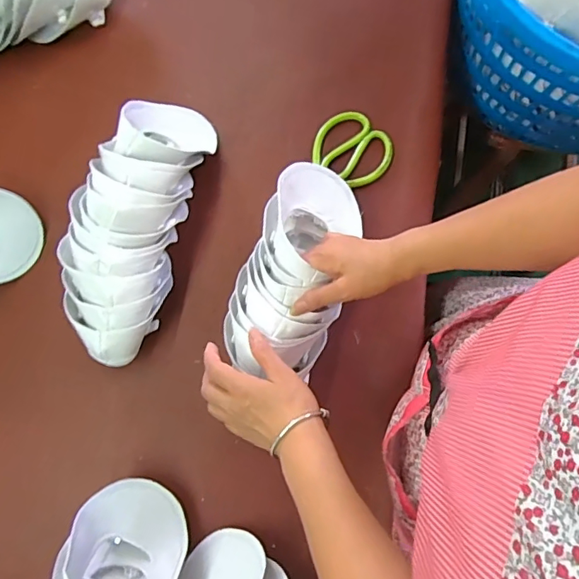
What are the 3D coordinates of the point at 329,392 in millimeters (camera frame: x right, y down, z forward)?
(51, 132, 640)

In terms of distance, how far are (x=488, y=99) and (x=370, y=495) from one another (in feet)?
2.045

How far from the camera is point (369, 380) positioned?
25.13 inches

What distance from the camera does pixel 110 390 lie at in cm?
62.7

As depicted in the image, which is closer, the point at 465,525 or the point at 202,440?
the point at 465,525

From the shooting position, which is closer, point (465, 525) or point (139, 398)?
point (465, 525)

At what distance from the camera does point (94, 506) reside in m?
0.533

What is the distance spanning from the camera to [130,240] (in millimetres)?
560

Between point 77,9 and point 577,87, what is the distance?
67.3 centimetres

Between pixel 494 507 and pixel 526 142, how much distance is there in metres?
0.730

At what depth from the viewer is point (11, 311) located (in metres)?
0.629

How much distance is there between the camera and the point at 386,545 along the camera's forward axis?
389 millimetres

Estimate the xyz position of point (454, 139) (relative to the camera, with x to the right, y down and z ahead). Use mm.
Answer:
(373, -340, 1134)

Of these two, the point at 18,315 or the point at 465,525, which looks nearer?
the point at 465,525

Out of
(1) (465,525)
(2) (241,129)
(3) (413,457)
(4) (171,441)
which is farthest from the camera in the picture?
(2) (241,129)

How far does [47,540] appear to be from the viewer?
58.0 centimetres

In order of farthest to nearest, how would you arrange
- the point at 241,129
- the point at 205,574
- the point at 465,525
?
1. the point at 241,129
2. the point at 205,574
3. the point at 465,525

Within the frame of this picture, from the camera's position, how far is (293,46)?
27.64 inches

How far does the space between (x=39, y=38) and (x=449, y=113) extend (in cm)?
82.0

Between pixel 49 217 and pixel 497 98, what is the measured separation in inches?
26.78

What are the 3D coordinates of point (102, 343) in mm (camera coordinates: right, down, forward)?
(-212, 61, 569)

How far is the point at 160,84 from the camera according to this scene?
0.696m

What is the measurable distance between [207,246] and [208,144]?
0.134 meters
